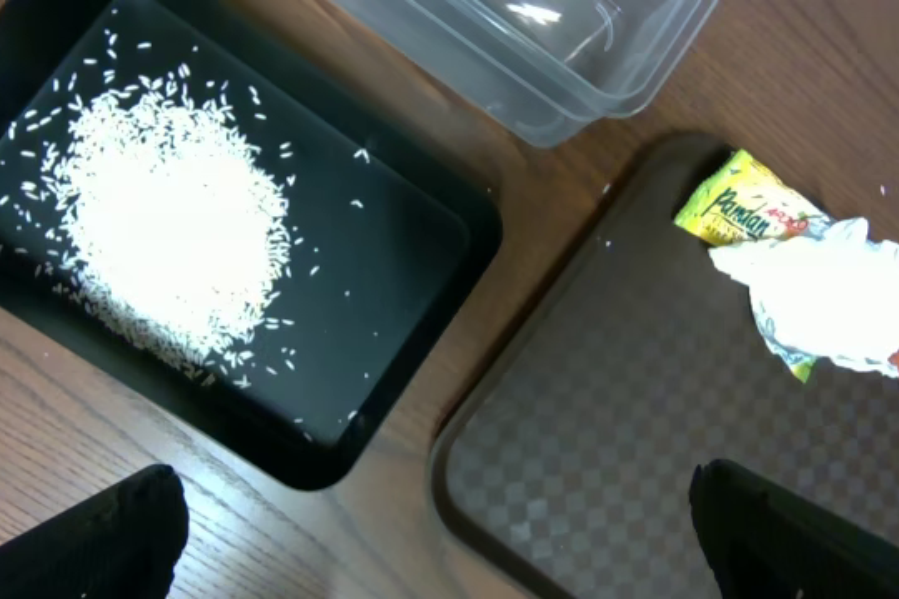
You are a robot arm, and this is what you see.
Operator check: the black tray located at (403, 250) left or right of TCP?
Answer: left
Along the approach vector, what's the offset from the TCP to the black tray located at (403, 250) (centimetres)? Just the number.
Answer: 23.5
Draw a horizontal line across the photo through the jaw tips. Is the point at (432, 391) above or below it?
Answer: above
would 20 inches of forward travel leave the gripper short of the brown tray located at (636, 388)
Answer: no
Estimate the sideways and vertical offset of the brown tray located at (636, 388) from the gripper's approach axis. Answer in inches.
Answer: right by 5.0, then down by 5.0
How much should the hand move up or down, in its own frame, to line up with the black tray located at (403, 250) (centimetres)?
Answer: down by 4.4
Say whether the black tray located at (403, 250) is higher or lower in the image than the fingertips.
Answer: higher
